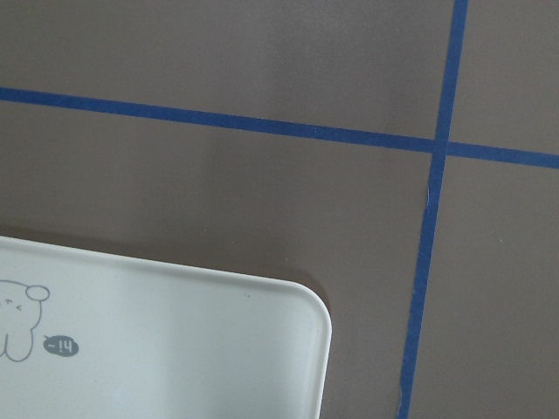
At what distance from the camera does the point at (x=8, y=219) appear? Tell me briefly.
The z-distance from the camera to the point at (x=8, y=219) is 0.318 m.
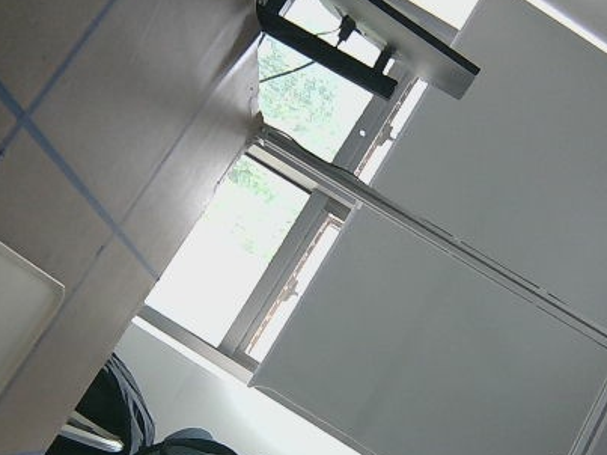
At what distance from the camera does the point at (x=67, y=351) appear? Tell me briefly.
The z-distance from the camera to the point at (x=67, y=351) is 1.148 m.
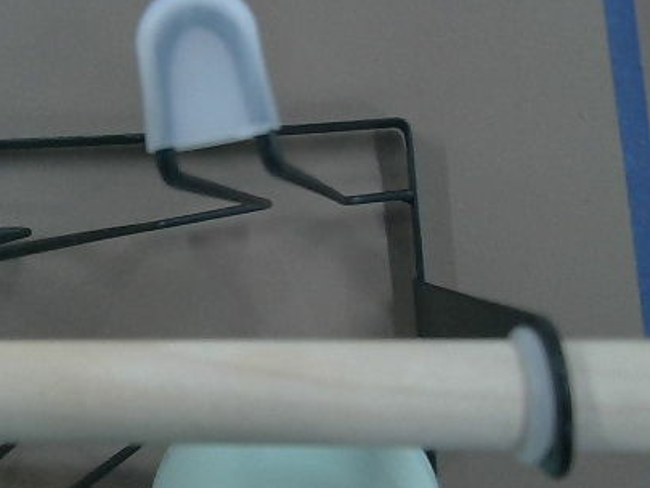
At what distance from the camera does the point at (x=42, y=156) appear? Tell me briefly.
The z-distance from the camera to the point at (x=42, y=156) is 0.275 m.
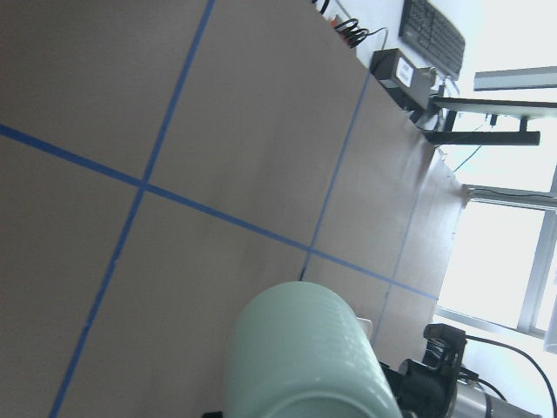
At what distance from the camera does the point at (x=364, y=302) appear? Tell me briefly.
The z-distance from the camera to the point at (x=364, y=302) is 1.005 m.
